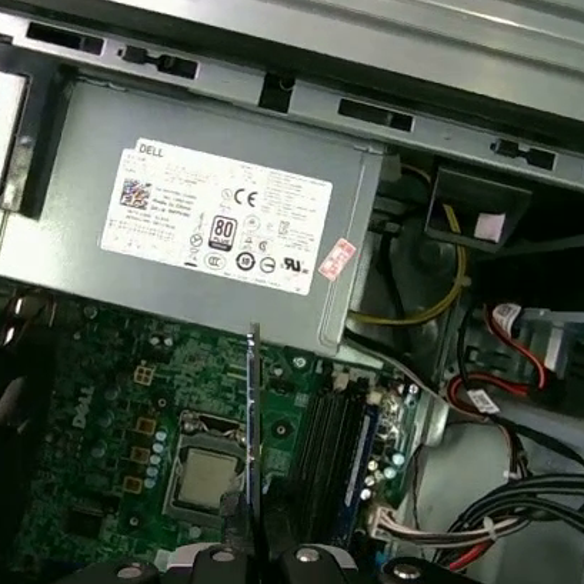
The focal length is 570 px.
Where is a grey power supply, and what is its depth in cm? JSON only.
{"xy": [207, 213], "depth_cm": 20.6}
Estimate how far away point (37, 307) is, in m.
0.306
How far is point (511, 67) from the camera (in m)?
0.370
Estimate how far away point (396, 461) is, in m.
0.341
